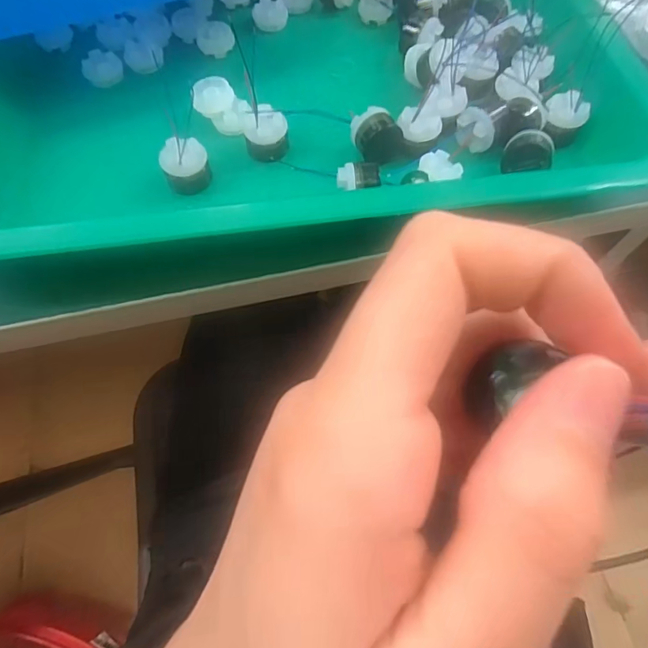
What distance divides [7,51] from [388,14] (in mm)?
216

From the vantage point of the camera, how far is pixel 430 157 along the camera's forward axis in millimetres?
207

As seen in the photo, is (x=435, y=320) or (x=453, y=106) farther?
(x=453, y=106)

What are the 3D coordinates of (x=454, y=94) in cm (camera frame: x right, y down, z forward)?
(6.5, -11.4, 22.2)

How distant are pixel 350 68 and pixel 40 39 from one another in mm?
180

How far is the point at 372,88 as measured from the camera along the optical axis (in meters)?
0.24

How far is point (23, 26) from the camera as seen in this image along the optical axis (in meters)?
0.25

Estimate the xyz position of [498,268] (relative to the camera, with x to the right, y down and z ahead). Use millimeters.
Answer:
(28, -9, 70)

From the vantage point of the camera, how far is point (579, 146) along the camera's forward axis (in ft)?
0.75

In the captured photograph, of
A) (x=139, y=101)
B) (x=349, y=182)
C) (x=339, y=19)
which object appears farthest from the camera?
(x=339, y=19)

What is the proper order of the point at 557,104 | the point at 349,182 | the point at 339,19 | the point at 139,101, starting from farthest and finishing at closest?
the point at 339,19 → the point at 139,101 → the point at 557,104 → the point at 349,182

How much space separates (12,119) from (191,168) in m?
0.10

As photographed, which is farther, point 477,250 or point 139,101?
point 139,101

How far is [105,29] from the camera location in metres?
0.26

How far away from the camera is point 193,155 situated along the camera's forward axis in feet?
0.67

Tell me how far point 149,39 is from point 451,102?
176 millimetres

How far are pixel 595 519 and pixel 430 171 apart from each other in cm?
17.3

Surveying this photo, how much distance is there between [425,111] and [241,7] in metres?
0.15

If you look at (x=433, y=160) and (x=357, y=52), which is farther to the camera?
(x=357, y=52)

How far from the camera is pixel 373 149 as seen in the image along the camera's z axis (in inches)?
8.35

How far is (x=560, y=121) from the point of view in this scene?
0.714ft

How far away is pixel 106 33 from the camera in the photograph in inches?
10.19

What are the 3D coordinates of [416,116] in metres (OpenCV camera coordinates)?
(0.045, -0.100, 0.214)
